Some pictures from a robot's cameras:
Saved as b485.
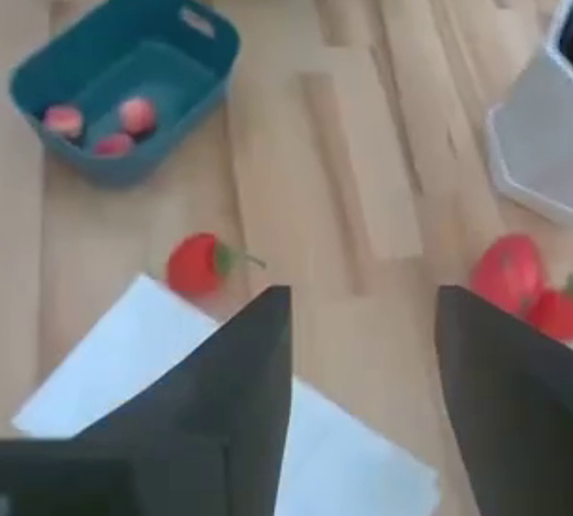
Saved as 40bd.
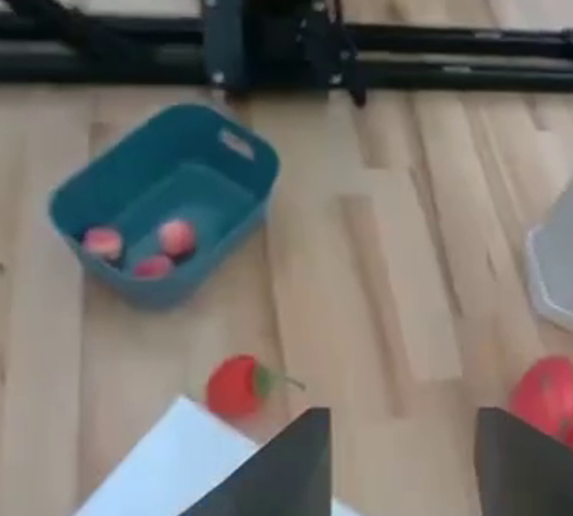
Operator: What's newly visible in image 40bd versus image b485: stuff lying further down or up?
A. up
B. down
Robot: A. up
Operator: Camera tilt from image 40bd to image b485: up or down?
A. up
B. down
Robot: B. down
